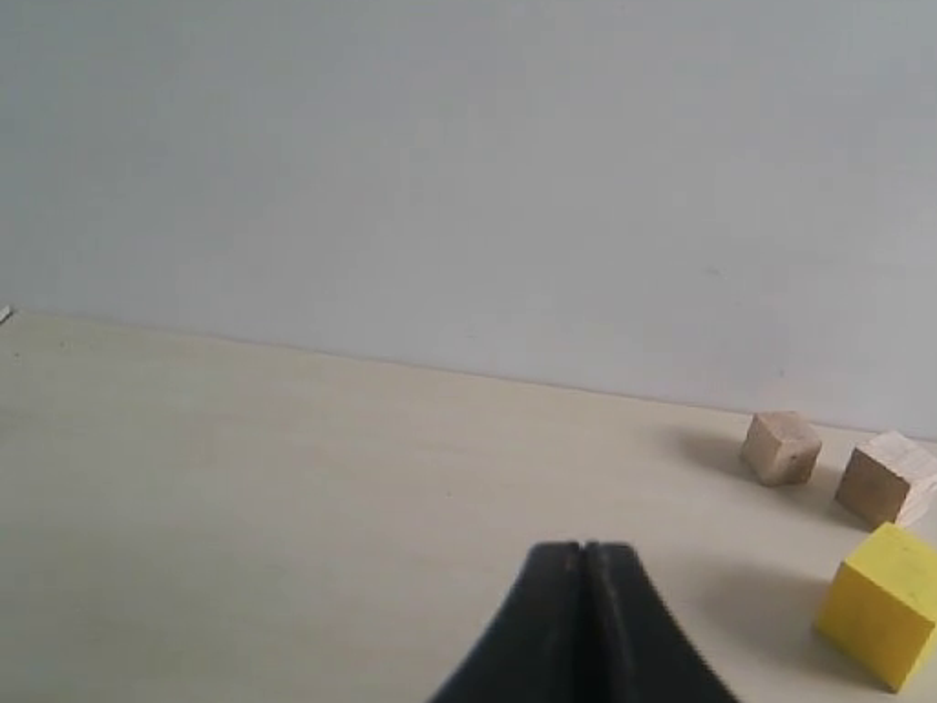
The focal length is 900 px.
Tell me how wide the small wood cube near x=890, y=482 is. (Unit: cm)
6.8 cm.
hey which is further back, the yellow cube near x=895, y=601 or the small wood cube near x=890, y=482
The small wood cube.
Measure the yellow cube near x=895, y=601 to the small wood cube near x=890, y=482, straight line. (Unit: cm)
14.6 cm.
